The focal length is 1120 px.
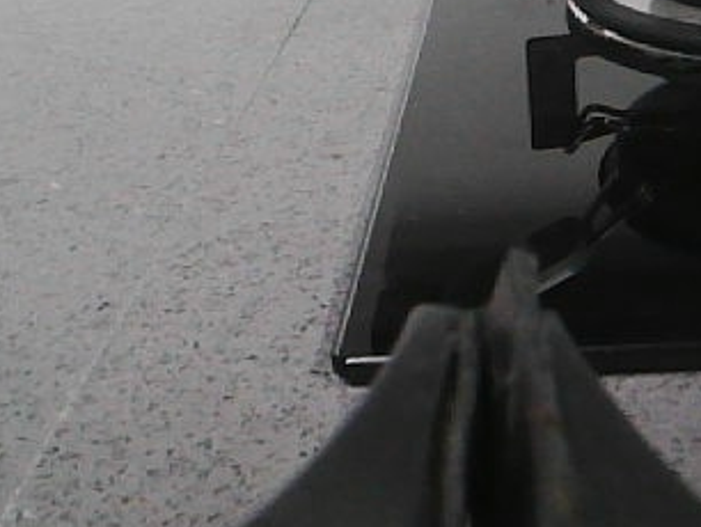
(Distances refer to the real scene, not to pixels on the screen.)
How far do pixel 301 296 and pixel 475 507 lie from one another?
190 mm

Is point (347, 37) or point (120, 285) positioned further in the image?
point (347, 37)

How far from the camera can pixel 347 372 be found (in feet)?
0.858

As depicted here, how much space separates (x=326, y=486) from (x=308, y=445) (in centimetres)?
15.9

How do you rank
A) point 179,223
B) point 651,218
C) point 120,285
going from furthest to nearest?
point 179,223, point 120,285, point 651,218

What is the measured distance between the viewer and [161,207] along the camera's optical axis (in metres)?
0.354

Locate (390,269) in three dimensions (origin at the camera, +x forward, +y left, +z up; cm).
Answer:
(29.5, -1.0, -0.2)

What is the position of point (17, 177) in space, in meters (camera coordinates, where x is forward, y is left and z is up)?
(0.388, 0.109, 0.029)

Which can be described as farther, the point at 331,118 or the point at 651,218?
the point at 331,118

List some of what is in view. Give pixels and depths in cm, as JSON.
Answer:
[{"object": "grey speckled counter", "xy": [58, 227], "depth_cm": 35.1}]

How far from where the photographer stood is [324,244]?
0.318 metres

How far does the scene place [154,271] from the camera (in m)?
0.319

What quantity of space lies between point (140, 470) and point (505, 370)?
0.497ft

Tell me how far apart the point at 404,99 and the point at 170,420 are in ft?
0.559

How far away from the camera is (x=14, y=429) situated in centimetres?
26.6

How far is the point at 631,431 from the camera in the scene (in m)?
0.093

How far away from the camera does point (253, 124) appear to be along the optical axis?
0.400 meters

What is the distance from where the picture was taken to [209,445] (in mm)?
249
